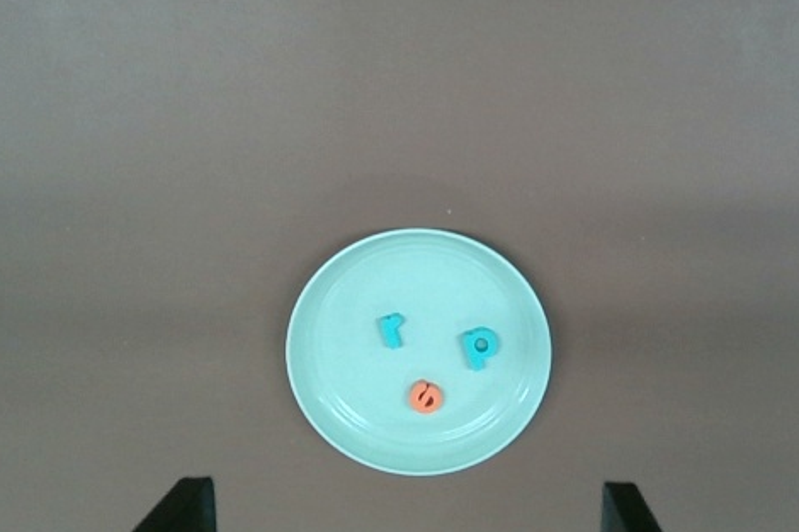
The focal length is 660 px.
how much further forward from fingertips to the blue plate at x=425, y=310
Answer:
That'd be 340 mm.
